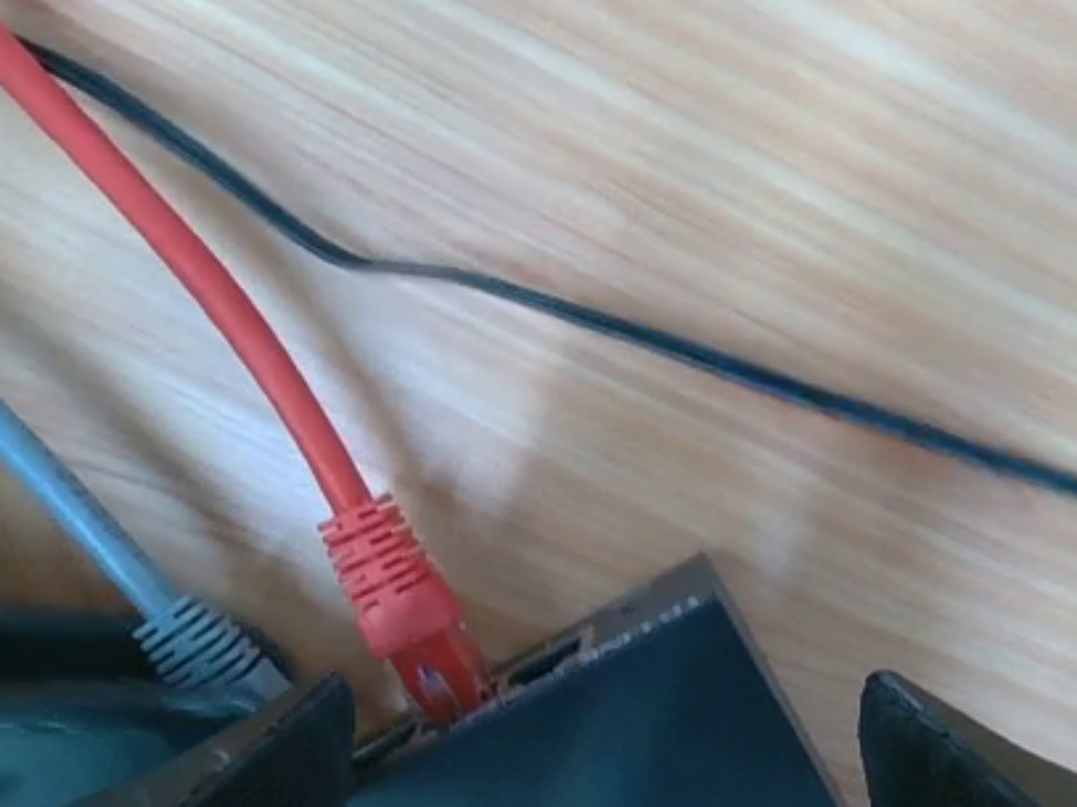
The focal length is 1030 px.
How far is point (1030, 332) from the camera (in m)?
0.155
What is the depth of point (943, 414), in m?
0.158
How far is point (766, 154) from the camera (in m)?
0.150
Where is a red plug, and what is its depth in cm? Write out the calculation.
Position in the image: (406, 604)
Opposite edges: (356, 508), (460, 716)
Span in pixels = sqrt((460 - 356)^2 + (716 - 508)^2) = 233 px
True span: about 3.4 cm
Distance from the camera = focal length * true span / span in pixels = 1030 * 3.4 / 233 = 15.0 cm
